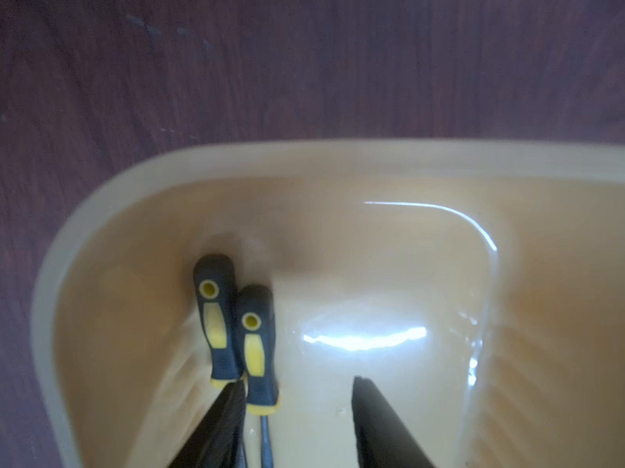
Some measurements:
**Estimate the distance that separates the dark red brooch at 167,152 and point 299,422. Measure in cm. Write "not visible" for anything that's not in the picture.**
not visible

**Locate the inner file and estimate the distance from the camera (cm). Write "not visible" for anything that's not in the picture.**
254,351, 11.5cm

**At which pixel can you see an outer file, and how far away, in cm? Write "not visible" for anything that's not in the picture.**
215,320, 11.3cm

